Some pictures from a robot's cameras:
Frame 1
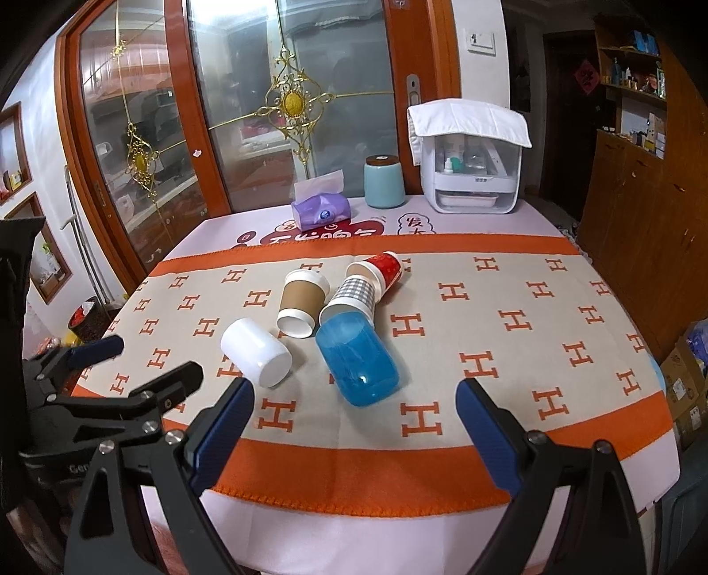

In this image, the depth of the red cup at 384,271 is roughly 41 cm.
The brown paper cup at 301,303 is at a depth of 37 cm.
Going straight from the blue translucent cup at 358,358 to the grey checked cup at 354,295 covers 9 cm.
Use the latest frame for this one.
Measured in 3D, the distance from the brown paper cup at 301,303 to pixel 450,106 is 56 cm.
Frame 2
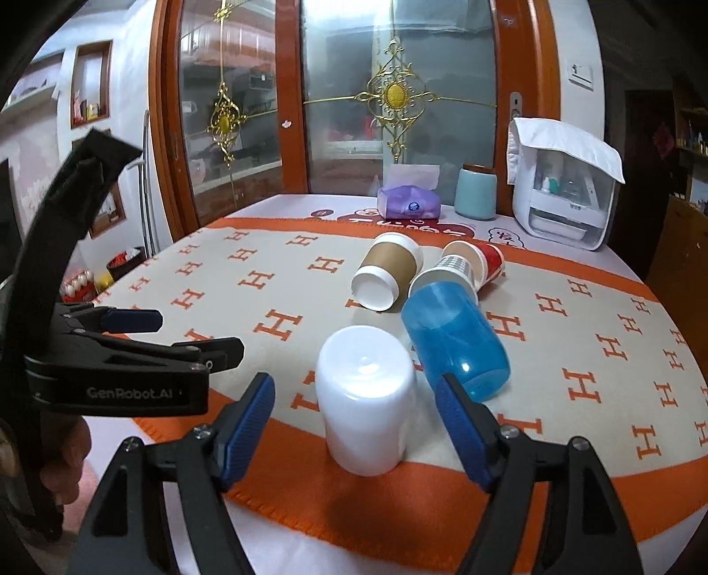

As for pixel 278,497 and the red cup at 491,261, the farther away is the red cup at 491,261.
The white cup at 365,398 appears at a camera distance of 12 cm.
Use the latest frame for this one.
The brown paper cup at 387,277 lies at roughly 29 cm from the camera.
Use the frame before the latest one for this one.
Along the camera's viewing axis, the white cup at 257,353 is 32 cm out.
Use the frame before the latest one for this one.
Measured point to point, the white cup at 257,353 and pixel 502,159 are 68 cm apart.
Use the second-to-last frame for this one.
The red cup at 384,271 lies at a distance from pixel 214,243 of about 55 cm.
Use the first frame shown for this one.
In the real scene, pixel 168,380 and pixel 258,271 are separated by 45 cm, point to point.
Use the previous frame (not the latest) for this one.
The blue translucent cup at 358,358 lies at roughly 30 cm from the camera.
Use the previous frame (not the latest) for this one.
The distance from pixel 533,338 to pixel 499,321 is 6 cm.
